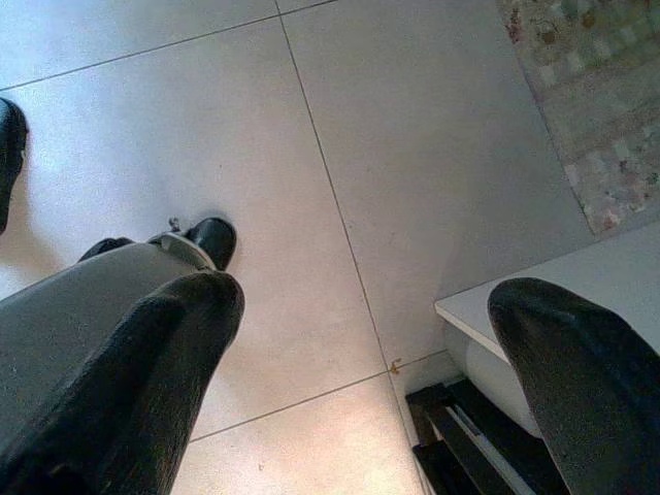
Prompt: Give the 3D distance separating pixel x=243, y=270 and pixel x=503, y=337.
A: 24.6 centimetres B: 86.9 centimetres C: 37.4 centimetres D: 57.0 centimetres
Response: D

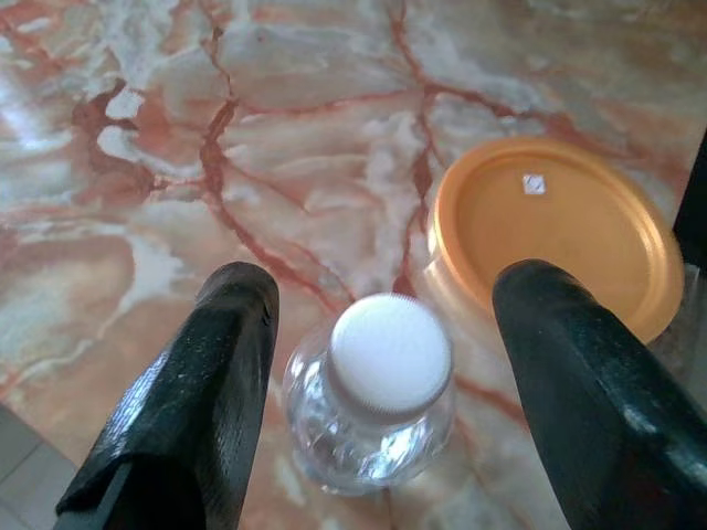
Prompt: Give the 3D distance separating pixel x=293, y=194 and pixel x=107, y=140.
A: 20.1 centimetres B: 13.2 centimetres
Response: B

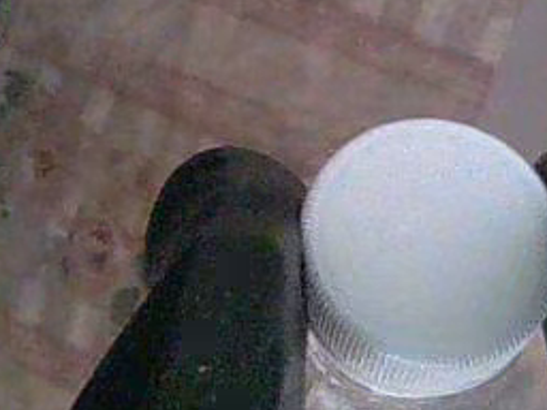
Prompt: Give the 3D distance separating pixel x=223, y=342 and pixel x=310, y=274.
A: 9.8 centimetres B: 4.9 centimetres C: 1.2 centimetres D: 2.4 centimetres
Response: D

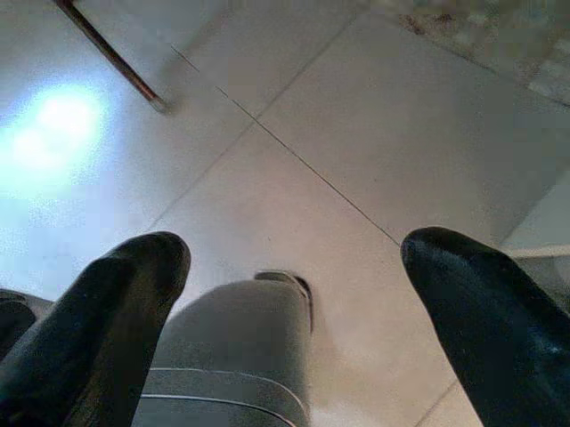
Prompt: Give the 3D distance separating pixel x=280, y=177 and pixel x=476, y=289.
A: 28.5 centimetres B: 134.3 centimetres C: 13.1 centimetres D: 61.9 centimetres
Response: D

